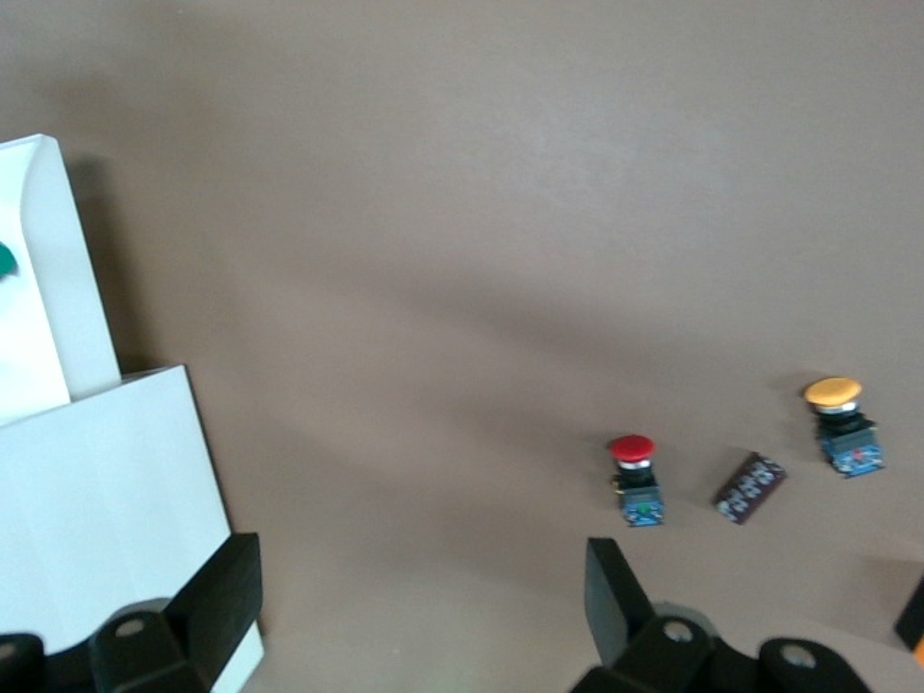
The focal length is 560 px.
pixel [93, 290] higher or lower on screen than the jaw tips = higher
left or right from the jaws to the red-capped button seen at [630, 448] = right
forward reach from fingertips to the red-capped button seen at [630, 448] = 13.0 in
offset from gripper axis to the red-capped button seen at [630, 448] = right by 6.4 in, down by 2.7 in
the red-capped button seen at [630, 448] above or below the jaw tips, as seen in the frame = above
